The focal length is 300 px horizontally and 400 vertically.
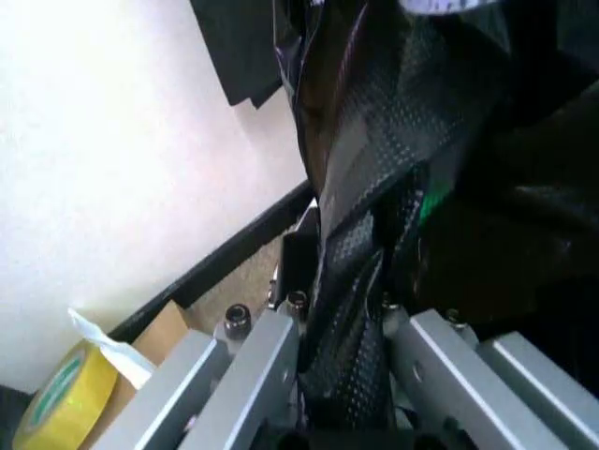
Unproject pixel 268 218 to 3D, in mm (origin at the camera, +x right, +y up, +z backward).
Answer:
(-46, 8, -466)

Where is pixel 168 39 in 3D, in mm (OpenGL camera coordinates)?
(-125, 134, -290)

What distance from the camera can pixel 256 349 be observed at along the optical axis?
0.078m

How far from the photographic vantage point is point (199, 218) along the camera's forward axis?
0.413 metres

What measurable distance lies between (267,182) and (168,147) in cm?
13.6

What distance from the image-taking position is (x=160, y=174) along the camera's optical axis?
0.356m

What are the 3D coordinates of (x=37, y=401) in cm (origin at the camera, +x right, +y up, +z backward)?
(-33.1, -16.7, -38.3)

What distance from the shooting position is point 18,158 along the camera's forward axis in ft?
0.939

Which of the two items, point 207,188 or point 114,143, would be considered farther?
point 207,188

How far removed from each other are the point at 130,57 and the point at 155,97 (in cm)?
3.5

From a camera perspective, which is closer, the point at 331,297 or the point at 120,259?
the point at 331,297

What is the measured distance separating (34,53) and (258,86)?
0.625ft

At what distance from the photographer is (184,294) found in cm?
46.6

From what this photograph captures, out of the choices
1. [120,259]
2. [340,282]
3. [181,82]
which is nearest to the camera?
[340,282]

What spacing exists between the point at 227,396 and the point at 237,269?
0.437 metres

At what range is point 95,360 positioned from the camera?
38.0 cm

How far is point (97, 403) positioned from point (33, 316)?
0.385ft

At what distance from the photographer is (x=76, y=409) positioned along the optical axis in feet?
1.165

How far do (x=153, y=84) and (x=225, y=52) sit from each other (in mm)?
82

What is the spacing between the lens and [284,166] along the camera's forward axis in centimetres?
43.0

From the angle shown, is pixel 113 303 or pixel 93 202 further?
pixel 113 303

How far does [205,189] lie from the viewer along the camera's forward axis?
15.47 inches

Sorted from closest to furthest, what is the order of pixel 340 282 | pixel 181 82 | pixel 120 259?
pixel 340 282 → pixel 181 82 → pixel 120 259
